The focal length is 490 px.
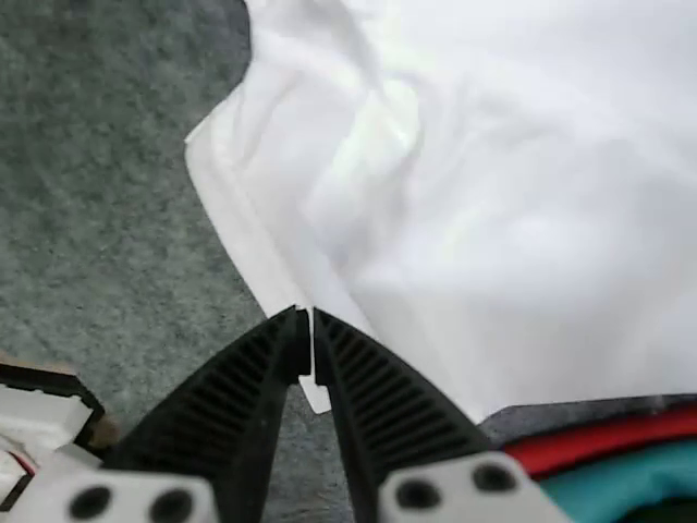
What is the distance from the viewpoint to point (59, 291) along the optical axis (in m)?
0.17

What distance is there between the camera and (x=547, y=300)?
0.14 m

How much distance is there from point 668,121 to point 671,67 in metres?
0.01

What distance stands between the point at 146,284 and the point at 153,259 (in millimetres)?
11

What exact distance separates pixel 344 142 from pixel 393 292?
0.160 ft

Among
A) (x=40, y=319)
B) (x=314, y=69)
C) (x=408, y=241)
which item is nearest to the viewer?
(x=314, y=69)

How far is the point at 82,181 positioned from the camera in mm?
143

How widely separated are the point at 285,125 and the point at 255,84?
0.040 feet

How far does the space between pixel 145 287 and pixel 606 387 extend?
0.15m

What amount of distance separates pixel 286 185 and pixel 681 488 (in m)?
0.15

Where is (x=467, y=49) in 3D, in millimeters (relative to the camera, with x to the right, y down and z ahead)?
(28, -46, 111)

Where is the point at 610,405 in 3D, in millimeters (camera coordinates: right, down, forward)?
(89, 50, 164)

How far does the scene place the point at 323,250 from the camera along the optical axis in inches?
5.69

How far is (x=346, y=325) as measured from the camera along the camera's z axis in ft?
0.38

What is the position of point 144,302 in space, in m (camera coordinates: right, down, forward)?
(-0.066, 0.016, 0.166)

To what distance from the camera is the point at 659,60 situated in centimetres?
10.7

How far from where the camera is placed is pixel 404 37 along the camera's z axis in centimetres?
11.2

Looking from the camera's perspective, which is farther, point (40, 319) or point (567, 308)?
point (40, 319)

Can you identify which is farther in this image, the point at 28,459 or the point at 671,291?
the point at 28,459

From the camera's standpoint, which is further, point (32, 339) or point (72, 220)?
point (32, 339)

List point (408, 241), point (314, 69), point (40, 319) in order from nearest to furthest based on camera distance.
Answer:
1. point (314, 69)
2. point (408, 241)
3. point (40, 319)

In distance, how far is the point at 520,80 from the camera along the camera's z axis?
0.11 meters

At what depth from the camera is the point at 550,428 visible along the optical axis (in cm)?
17.3
